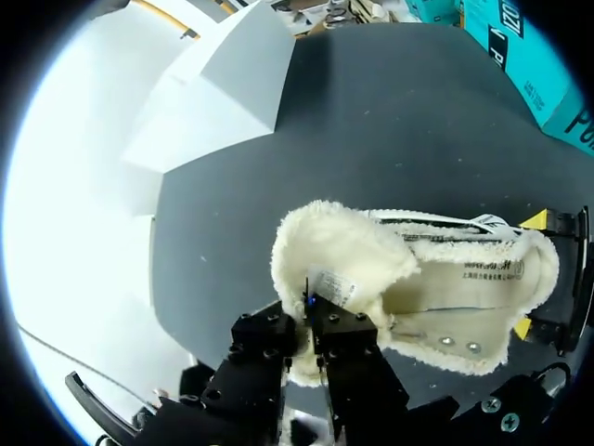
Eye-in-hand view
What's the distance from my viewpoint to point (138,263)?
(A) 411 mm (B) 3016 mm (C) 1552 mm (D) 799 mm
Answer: D
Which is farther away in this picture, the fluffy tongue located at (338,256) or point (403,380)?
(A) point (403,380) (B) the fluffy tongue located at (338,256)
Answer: A
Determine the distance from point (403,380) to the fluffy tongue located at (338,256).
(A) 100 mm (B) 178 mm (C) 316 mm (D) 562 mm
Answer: B
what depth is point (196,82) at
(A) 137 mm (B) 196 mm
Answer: A
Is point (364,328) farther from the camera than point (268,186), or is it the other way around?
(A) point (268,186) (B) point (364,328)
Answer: A
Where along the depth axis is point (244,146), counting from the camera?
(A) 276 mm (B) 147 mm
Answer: A
